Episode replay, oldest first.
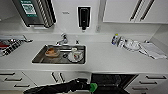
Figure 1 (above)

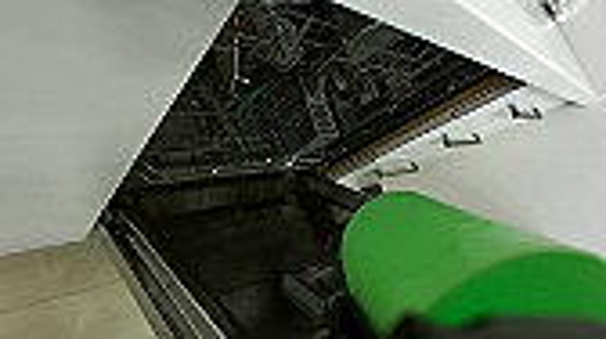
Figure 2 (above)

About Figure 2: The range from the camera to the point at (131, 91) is 26.7 cm.
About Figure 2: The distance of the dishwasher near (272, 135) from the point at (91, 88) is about 75.0 cm.
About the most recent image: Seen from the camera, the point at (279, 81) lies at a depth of 94.7 cm.
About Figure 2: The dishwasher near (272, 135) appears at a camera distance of 99.3 cm.
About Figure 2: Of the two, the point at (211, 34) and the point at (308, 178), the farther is the point at (308, 178).
